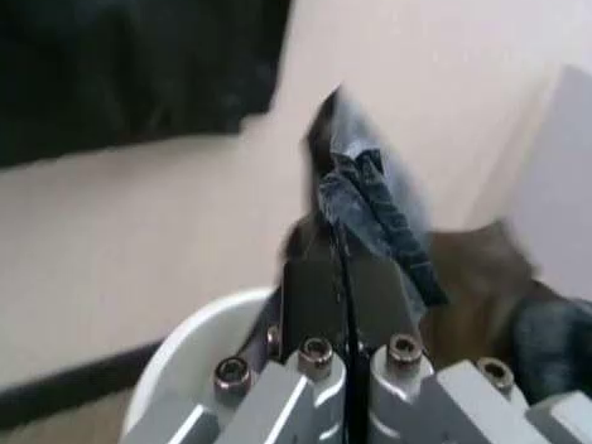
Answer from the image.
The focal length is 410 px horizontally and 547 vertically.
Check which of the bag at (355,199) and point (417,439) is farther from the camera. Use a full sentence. Comparing point (417,439) and the bag at (355,199), the more distant object is the bag at (355,199).
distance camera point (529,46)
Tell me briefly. The range from the camera to point (529,46) is 81.4 centimeters.
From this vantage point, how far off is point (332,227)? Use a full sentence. Relative to the camera, point (332,227) sits at a depth of 14.5 centimeters.
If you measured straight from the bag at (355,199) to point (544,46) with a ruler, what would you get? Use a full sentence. The straight-line distance between the bag at (355,199) and point (544,46) is 88.9 centimeters.
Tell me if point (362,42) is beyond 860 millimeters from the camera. no
